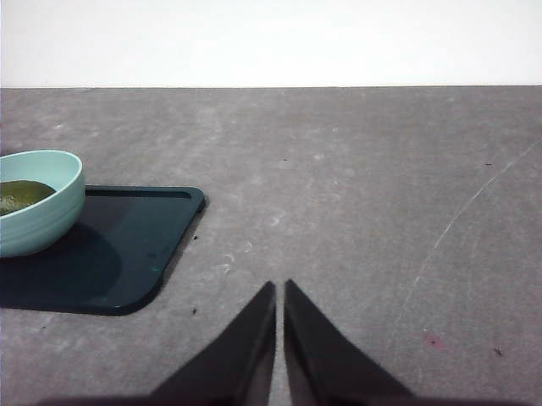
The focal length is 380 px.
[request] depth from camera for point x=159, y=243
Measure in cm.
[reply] 33.0 cm
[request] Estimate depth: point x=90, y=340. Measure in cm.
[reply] 25.4 cm
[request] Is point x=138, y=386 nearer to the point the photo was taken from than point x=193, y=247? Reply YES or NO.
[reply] YES
